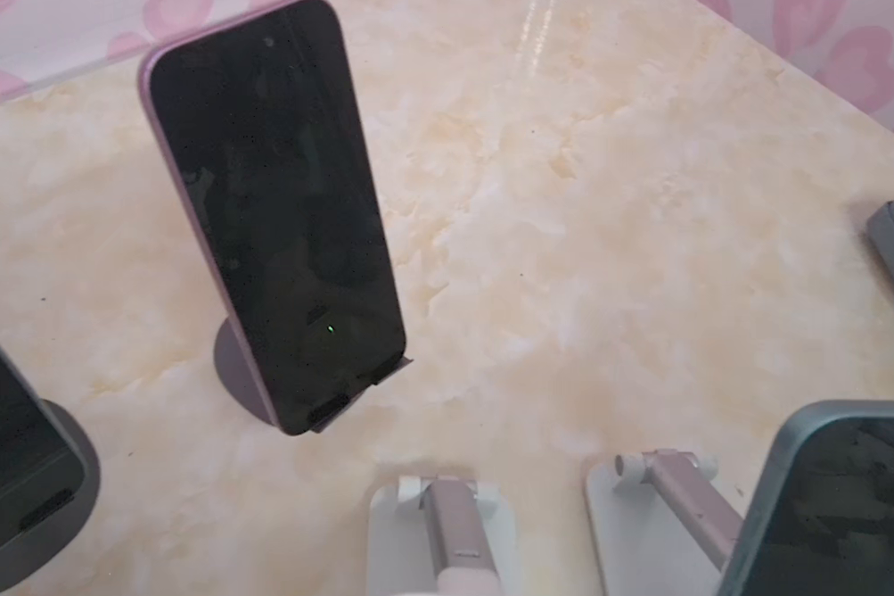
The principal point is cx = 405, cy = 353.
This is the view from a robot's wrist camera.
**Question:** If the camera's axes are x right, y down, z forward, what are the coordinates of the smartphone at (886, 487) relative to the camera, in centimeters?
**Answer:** (13.4, 3.2, 15.9)

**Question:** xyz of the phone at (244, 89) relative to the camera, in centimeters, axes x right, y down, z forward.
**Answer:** (-4.5, -7.9, 18.9)

